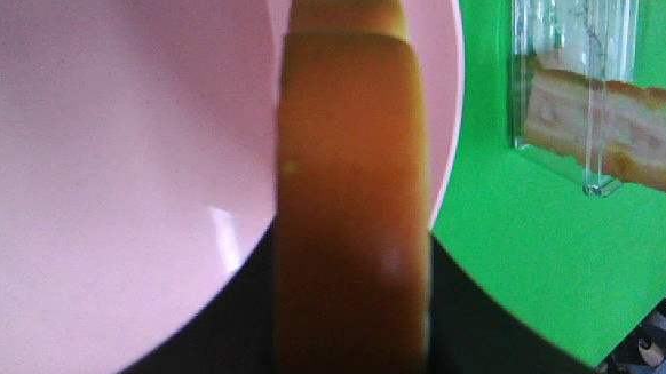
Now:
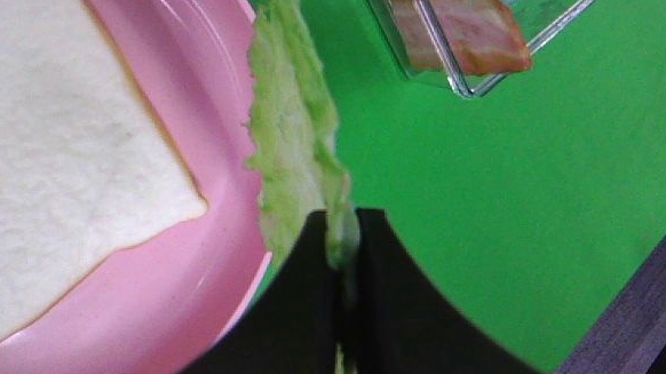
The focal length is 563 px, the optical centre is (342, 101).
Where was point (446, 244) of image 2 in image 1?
hidden
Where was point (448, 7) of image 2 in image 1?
[624, 109]
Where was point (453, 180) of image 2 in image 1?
[507, 255]
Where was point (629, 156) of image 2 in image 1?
[625, 264]
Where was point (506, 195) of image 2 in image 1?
[537, 279]
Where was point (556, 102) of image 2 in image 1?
[598, 202]
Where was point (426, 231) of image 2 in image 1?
hidden
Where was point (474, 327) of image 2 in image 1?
on the gripper
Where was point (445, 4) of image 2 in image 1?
[622, 104]
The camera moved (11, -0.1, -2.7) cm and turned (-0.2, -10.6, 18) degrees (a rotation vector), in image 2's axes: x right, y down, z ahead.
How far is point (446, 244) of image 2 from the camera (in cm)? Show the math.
Match in image 1: hidden, so can't triangulate
Estimated depth ≈ 32.8 cm
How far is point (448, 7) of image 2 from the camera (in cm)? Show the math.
Match in image 1: (624, 109)
Lens distortion: small
Corrected for the turn = (624, 109) rotated by (0.2, 10.6, -18) degrees = (754, -8)
Disparity in x = 754 - 448 = 306 px
Pixels from centre = 754 - 342 = 412 px
Depth = (focal length * move right - pixels from centre * move ahead) / disparity = (563 * 11 - 412 * (-2.7)) / 306 = (6193 - (-1112.4)) / 306 = 7305.4 / 306 = 23.9 cm
